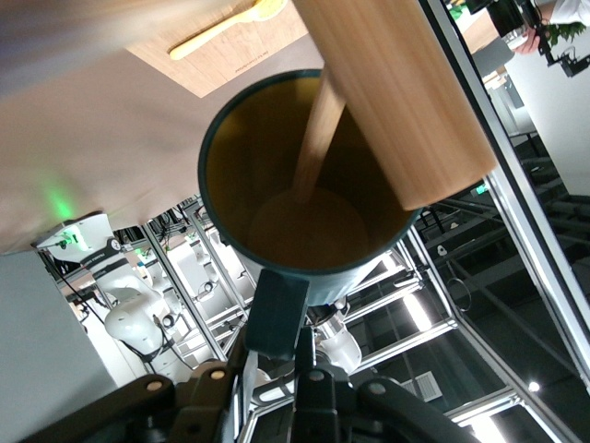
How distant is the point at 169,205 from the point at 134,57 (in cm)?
131.5

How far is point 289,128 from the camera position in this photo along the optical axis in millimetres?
147

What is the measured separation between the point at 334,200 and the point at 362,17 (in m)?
0.112

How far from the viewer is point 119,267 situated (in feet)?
3.705

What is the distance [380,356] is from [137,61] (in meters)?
1.664

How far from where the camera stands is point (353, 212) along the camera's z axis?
183 mm

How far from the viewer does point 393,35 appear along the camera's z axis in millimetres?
77

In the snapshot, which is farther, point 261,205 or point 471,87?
point 471,87

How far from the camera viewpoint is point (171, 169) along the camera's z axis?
1112 millimetres

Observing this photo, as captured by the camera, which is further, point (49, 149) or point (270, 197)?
point (49, 149)

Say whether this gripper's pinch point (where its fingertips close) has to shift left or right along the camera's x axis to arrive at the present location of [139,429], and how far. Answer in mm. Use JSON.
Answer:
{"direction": "left", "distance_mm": 36}

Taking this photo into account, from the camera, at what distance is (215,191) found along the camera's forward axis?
12.9 centimetres

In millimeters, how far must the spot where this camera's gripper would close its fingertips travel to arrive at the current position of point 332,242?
62

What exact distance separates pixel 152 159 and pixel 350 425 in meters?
0.933

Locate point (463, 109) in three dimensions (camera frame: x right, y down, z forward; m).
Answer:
(0.036, -0.025, 0.078)

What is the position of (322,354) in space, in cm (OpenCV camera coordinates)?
(7.3, 38.9, 107.2)

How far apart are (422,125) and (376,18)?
0.025m

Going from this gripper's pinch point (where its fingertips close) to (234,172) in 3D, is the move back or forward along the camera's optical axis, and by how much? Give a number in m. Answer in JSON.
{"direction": "back", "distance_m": 0.019}

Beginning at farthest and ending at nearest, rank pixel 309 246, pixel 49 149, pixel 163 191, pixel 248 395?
pixel 163 191
pixel 49 149
pixel 309 246
pixel 248 395

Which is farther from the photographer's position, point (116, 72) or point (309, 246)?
point (116, 72)

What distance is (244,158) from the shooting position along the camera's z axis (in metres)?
0.147

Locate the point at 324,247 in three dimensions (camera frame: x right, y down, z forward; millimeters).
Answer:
(13, 11, 177)

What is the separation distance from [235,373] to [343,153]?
99 millimetres

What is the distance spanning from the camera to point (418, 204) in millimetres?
85

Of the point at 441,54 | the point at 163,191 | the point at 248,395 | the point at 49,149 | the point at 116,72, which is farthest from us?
the point at 163,191

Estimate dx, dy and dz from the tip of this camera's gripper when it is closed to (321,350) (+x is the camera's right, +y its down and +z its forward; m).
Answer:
(0.082, 0.318, 0.923)

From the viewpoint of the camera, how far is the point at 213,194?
0.419 feet
